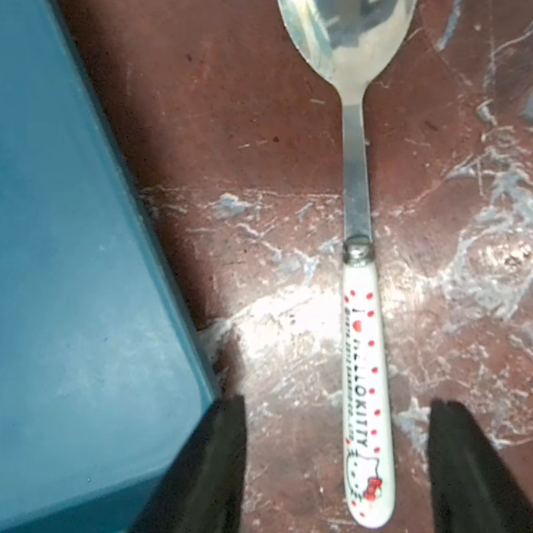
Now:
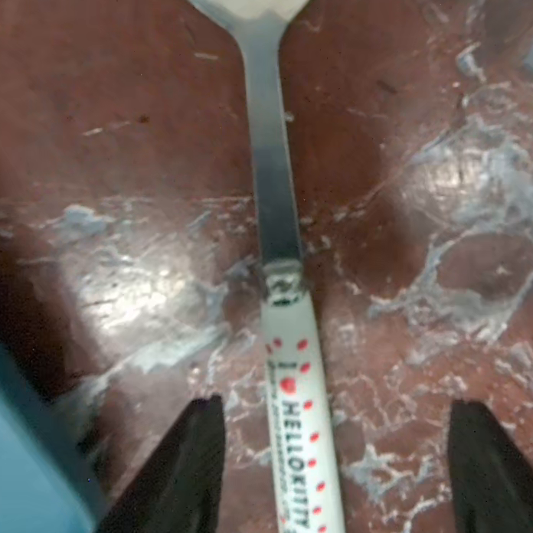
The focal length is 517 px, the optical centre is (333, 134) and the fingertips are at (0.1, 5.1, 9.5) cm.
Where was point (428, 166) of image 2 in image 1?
[458, 181]
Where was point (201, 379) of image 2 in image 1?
[295, 326]
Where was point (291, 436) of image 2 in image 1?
[357, 367]
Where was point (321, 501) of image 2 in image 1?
[377, 425]
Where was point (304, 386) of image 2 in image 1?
[368, 329]
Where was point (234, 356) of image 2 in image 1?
[319, 311]
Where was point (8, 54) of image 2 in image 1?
[201, 96]
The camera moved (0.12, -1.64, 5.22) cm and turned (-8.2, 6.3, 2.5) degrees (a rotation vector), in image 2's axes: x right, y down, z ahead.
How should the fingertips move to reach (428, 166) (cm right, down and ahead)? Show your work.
Match in image 1: (458, 181)
Lens distortion: small
Corrected for the turn = (458, 181) rotated by (8.2, -6.3, -2.5) degrees = (399, 102)
Parallax in y = 102 - 166 = -64 px
Pixels from centre = 102 - 134 = -32 px
Depth = (focal length * move down - pixels from centre * move ahead) / parallax = (517 * (-1.64) - (-32) * 5.22) / (-64) = (-847.88 - (-167.04)) / (-64) = -680.84 / (-64) = 10.6 cm
Right of the camera = (x - centre x) * depth / focal length = (428 - 333) * 10.6 / 517 = 1.9 cm
Down from the camera = (y - centre y) * depth / focal length = (166 - 134) * 10.6 / 517 = 0.7 cm
Offset = (right, down, depth) - fingertips = (1.9, 0.7, 10.6) - (0.1, 5.1, 9.5) = (1.8, -4.4, 1.1) cm
Is that point where the fingertips would close? no
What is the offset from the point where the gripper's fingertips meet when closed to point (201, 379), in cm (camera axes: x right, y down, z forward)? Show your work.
Match in image 1: (295, 326)
Lens distortion: small
Corrected for the turn = (295, 326) rotated by (8.2, -6.3, -2.5) degrees = (247, 250)
Parallax in y = 250 - 379 = -129 px
Pixels from centre = 250 - 134 = 116 px
Depth = (focal length * move down - pixels from centre * move ahead) / parallax = (517 * (-1.64) - 116 * 5.22) / (-129) = (-847.88 - 605.52) / (-129) = -1453.4 / (-129) = 11.3 cm
Right of the camera ~ -2.9 cm
Down from the camera ~ 5.0 cm
Offset = (right, down, depth) - fingertips = (-2.9, 5.0, 11.3) - (0.1, 5.1, 9.5) = (-3.0, -0.1, 1.8) cm
Is that point where the fingertips would close? no
